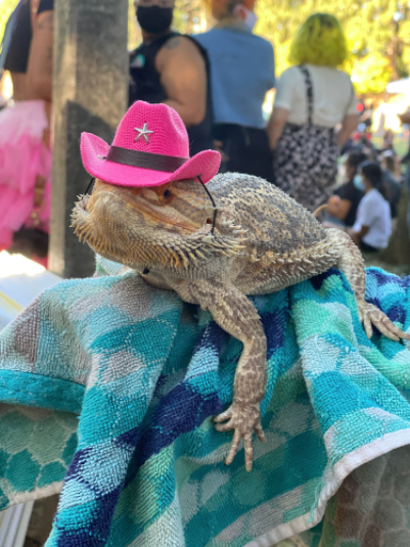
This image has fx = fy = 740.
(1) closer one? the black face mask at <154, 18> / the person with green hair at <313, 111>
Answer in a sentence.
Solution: Out of the black face mask at <154, 18> and the person with green hair at <313, 111>, closest to the camera is the black face mask.
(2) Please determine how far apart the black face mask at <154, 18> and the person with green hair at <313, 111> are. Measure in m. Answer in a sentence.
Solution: distance from the black face mask at <154, 18> to the person with green hair at <313, 111> is roughly 1.00 m
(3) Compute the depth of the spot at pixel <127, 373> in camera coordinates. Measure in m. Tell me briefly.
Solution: The spot at pixel <127, 373> sits 1.48 m from the camera.
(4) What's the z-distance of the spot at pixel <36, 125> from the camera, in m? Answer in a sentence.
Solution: The camera sees the spot at pixel <36, 125> at a depth of 3.13 m.
